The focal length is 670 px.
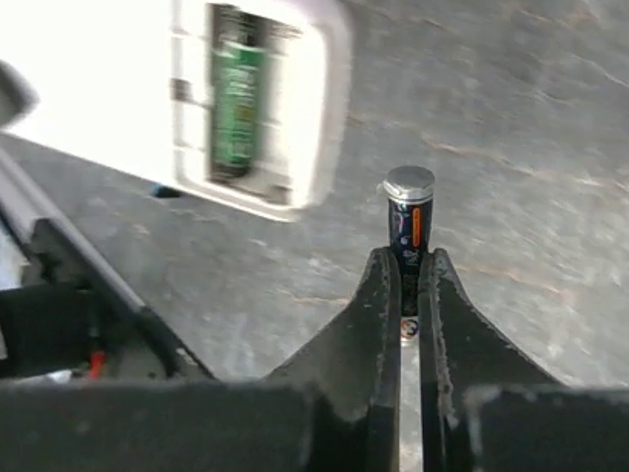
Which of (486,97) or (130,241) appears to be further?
(130,241)

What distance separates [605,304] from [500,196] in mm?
65

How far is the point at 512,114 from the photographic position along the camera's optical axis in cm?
28.1

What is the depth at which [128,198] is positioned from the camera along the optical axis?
0.495 metres

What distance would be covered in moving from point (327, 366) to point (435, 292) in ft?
0.114

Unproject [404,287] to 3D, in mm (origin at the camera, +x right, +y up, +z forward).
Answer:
(17, -10, 125)

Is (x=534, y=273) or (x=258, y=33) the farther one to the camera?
(x=534, y=273)

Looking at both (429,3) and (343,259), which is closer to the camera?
(429,3)

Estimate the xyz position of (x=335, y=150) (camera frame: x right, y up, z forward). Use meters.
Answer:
(0.005, 0.019, 0.150)

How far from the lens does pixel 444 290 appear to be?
114mm

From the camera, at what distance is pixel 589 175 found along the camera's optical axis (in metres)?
0.258

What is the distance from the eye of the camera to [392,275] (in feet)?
0.410

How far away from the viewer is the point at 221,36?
0.455ft

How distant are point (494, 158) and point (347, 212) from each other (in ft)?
0.299

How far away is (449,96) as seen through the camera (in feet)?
0.992

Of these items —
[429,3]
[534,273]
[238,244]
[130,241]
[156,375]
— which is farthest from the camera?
[130,241]

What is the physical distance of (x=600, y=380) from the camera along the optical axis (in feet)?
0.860

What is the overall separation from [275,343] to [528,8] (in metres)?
0.232

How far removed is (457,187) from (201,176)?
0.559 ft

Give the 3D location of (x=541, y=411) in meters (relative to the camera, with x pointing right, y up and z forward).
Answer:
(0.012, -0.009, 0.033)

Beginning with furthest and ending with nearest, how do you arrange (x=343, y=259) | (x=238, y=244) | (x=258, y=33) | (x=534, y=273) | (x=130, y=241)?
(x=130, y=241) → (x=238, y=244) → (x=343, y=259) → (x=534, y=273) → (x=258, y=33)

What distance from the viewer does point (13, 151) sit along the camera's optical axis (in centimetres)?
61.4

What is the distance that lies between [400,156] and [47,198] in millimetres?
358
